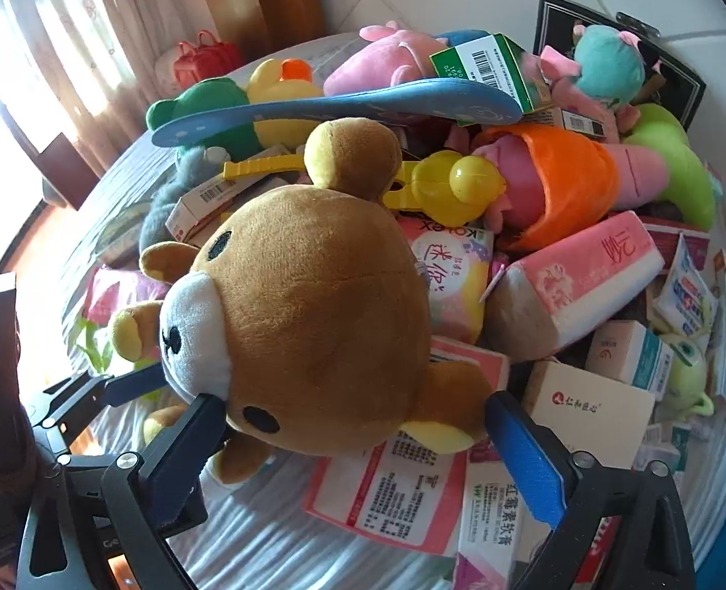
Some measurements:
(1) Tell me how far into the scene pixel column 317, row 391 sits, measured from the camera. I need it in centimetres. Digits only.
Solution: 9.2
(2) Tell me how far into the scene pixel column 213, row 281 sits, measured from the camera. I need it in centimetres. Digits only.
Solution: 9.8
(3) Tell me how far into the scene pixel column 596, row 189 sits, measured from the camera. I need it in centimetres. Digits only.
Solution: 16.8
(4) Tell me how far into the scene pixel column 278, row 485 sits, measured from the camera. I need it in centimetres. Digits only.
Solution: 18.0
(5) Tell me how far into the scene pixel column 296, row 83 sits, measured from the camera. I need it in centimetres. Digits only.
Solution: 24.6
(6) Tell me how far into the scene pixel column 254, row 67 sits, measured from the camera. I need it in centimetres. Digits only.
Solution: 53.2
